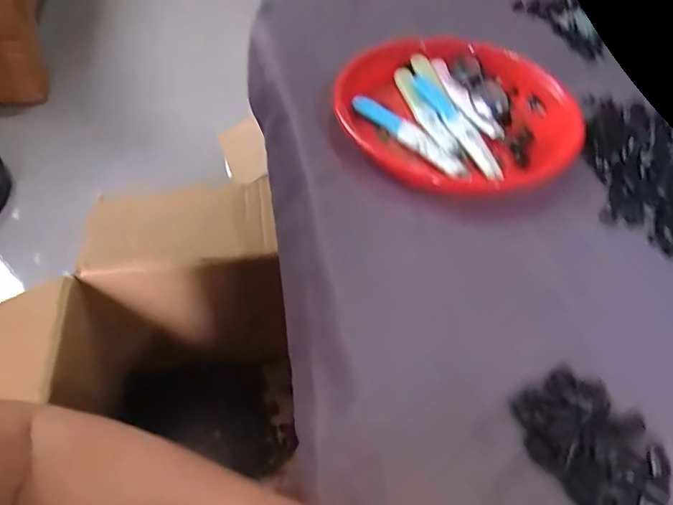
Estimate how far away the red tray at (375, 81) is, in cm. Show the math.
Opposite edges: (336, 115), (582, 115)
Physical size ≈ 26.1 cm
Size in the image = 582 - 336 = 246 px
Focal length ≈ 530 px
Depth = focal length · physical size / size in the image = 530 · 26.1 / 246 = 56.2 cm
